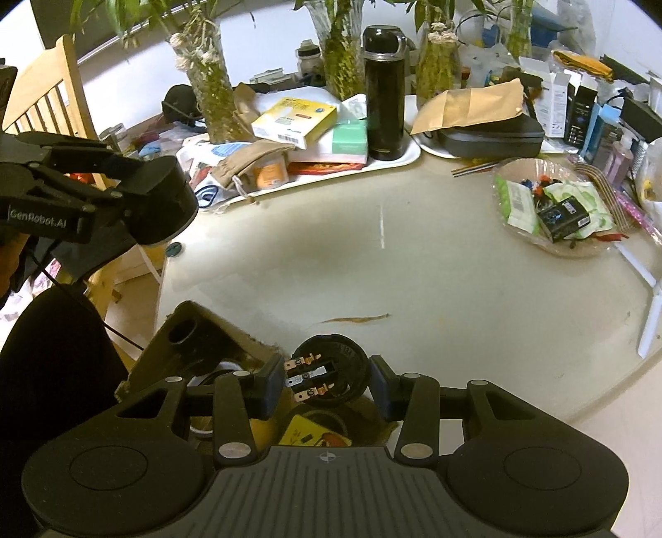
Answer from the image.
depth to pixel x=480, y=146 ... 43.4 centimetres
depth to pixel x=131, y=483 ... 4.0 centimetres
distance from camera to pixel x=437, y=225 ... 41.3 centimetres
